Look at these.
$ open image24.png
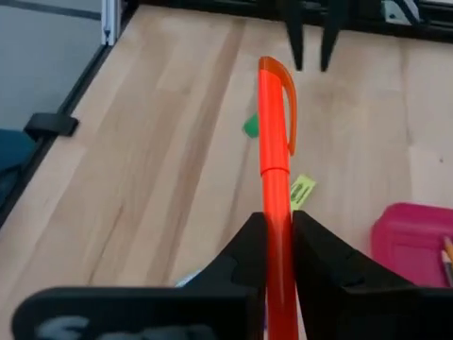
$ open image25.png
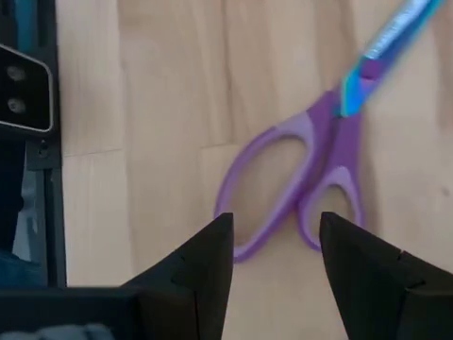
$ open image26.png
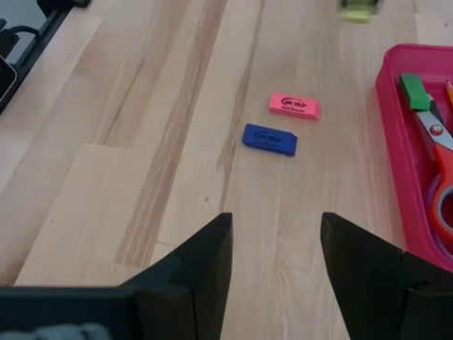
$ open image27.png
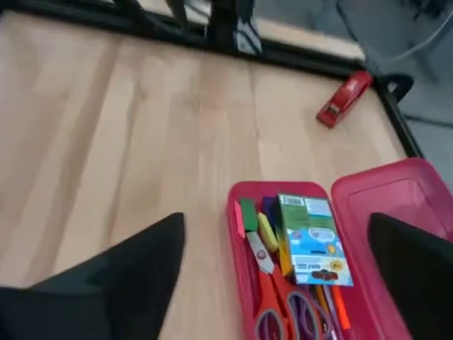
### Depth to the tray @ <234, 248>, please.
36.1 cm

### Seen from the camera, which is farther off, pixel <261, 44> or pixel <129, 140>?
Pixel <261, 44>

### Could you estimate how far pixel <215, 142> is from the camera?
46.5 cm

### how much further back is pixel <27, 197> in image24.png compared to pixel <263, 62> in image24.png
19.9 cm

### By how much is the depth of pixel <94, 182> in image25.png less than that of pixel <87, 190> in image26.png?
7.4 cm

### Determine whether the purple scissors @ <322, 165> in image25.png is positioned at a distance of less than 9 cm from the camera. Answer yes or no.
No

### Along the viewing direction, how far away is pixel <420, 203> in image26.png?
22.4 cm

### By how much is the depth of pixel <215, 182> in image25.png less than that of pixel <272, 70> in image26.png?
15.3 cm

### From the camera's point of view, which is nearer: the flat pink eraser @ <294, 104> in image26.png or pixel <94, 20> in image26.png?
The flat pink eraser @ <294, 104> in image26.png

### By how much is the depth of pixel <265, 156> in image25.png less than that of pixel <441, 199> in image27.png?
19.8 cm

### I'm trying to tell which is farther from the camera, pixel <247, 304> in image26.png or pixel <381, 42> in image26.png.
Pixel <381, 42> in image26.png

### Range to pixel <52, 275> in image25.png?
19.8 cm

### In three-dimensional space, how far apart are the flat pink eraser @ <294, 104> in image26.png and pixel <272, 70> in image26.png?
5.6 cm

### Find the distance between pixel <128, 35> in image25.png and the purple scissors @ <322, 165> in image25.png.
14.4 cm

